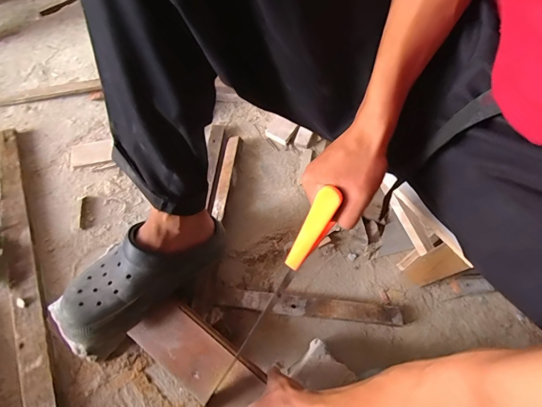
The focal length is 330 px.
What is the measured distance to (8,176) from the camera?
69.2 cm

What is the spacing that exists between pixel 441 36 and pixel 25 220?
768 mm

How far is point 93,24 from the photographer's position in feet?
1.046

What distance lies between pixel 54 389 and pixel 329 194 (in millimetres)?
557

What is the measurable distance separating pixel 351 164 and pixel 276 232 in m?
0.379

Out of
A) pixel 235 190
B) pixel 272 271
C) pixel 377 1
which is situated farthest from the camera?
pixel 235 190

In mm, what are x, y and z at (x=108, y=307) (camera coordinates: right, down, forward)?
(-229, 146, 459)

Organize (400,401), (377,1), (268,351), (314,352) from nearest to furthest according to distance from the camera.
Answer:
(400,401)
(377,1)
(314,352)
(268,351)

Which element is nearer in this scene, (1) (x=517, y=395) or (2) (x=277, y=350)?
(1) (x=517, y=395)

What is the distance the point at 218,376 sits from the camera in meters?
0.487

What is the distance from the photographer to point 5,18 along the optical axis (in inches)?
38.31

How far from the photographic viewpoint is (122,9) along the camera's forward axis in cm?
27.7

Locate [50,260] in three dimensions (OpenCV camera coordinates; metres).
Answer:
(-0.434, 0.113, 0.643)

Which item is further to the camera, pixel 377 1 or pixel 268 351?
pixel 268 351

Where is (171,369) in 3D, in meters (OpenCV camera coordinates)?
(-0.151, 0.251, 0.493)

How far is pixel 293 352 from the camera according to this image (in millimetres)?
574

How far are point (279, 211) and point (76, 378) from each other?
18.48 inches

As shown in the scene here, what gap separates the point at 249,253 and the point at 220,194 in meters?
0.133

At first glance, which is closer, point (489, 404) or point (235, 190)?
point (489, 404)

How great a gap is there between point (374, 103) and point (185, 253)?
357 millimetres

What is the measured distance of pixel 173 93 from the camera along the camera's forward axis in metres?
0.360

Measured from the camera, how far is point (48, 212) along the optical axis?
0.686 meters

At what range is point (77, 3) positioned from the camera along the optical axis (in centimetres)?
95.1
